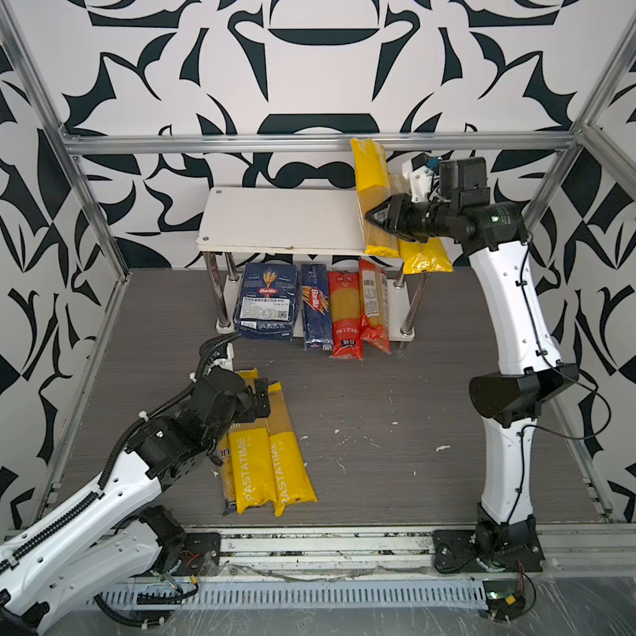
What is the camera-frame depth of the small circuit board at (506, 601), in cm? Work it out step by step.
Edge pixels: (486, 601), (527, 601)
Actual span ≈ 7.1 cm
Apparent span = 527 − 486 = 41 px
Focal length ≈ 400 px
Distance = focal length × actual span ÷ apparent span = 400 × 7.1 ÷ 41 = 69.3 cm
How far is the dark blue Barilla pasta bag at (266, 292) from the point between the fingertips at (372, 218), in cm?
33.7
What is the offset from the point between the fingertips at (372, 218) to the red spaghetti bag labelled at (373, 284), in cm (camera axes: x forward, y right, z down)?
26.6, 5.2, 11.4
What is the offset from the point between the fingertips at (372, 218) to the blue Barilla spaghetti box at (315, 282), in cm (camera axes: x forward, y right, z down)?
27.9, -10.0, 10.6
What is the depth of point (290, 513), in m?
0.80
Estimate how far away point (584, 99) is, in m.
0.90
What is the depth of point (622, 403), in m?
0.76
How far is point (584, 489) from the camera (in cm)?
83.3
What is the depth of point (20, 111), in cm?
83.7
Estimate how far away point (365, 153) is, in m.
0.80
